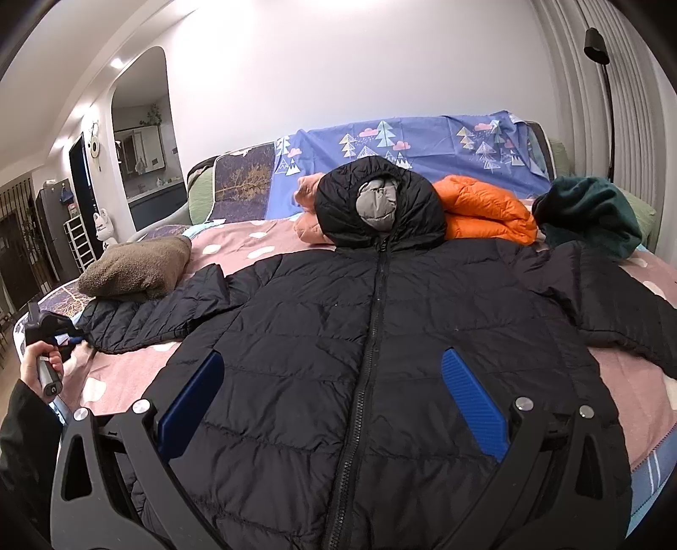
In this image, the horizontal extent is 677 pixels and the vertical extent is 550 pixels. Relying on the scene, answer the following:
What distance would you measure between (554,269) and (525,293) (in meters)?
0.058

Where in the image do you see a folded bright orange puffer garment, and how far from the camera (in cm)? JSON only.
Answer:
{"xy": [487, 212], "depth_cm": 38.0}

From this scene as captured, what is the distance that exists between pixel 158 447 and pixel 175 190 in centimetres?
376.2

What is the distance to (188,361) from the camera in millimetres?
249

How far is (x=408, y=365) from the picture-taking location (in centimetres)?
20.7

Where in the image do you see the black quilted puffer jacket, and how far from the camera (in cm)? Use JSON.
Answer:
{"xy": [381, 339], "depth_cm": 24.3}

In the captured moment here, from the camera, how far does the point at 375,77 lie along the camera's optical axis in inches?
42.94

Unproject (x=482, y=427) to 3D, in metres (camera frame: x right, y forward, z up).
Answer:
(0.049, 0.067, -0.051)

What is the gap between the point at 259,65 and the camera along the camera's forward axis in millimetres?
1184

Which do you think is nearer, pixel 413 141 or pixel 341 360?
pixel 341 360

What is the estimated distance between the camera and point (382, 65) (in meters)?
1.052

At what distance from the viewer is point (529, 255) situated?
0.954ft

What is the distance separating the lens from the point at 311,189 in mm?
486

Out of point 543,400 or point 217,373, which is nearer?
point 217,373

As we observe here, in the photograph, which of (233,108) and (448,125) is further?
(233,108)

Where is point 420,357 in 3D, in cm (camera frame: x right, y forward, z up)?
(7.2, 21.1, -6.9)

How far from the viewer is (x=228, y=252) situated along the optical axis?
0.762 m

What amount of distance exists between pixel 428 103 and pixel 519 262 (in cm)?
122.5

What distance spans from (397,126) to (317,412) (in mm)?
1277
